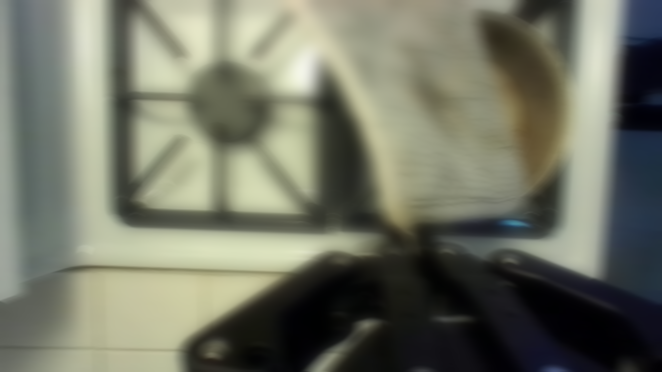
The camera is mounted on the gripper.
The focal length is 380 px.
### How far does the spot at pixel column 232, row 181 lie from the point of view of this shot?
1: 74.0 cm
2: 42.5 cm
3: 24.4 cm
2

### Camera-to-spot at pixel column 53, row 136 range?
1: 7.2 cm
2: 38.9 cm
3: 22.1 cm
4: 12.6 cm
2

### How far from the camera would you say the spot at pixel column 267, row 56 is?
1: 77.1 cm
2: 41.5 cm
2

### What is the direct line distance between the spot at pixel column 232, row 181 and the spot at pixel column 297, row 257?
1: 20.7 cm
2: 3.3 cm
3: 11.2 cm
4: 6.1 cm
3

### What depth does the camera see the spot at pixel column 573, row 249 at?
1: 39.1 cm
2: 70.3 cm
1

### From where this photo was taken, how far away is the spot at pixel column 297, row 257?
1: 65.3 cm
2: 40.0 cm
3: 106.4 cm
2

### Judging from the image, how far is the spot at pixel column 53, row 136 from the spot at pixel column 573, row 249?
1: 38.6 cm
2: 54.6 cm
2

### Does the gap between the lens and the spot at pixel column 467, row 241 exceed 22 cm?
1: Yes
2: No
1

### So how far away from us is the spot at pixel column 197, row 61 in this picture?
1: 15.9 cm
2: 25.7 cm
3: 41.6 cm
3

